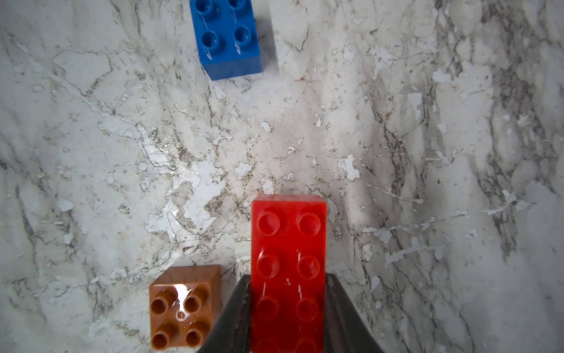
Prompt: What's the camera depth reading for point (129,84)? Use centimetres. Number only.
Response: 11.6

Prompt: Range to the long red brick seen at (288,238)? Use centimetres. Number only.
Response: 7.5

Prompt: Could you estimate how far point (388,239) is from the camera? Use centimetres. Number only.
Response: 12.9

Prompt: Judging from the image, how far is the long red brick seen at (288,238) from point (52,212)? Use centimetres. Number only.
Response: 14.1

